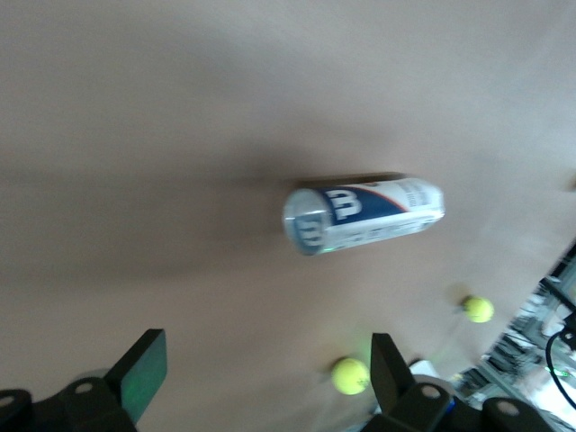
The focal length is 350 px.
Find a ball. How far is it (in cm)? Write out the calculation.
Pixel: (351, 373)
Opposite edges: (351, 358), (351, 394)
Span in pixels = 394 − 358 = 36 px
True span ≈ 6.6 cm
Depth = focal length × true span ÷ span in pixels = 350 × 6.6 ÷ 36 = 64.2 cm
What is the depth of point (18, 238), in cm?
27.0
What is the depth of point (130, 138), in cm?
27.7
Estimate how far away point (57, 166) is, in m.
0.259
